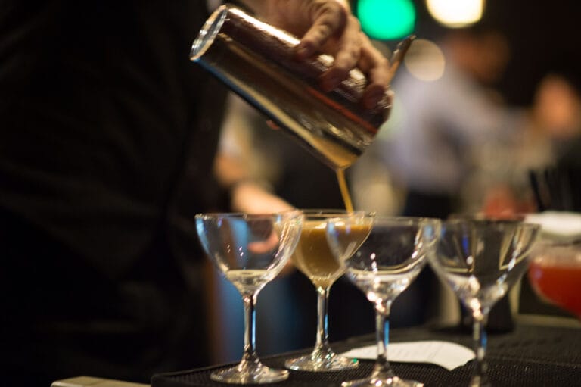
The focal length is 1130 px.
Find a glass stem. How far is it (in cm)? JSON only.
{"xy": [382, 341], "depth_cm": 91.5}
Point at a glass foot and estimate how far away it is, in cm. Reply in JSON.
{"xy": [250, 374], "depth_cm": 92.9}
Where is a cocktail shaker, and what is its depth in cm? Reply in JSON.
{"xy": [289, 85], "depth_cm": 102.4}
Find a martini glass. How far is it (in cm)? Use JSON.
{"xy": [322, 281], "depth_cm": 109.9}
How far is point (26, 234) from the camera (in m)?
1.227
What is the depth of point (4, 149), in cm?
122.0
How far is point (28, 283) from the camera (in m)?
1.225
